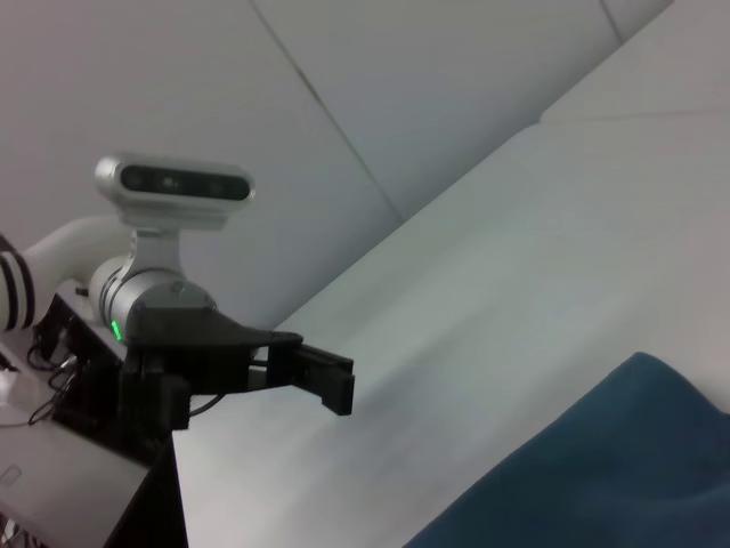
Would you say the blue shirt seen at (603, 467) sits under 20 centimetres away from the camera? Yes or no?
No
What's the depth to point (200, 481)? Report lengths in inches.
25.8 inches
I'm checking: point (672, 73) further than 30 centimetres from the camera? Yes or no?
Yes
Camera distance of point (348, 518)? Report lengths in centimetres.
46.1 centimetres
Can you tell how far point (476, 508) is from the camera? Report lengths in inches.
13.6 inches
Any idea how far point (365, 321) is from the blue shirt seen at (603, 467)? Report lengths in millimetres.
406 millimetres
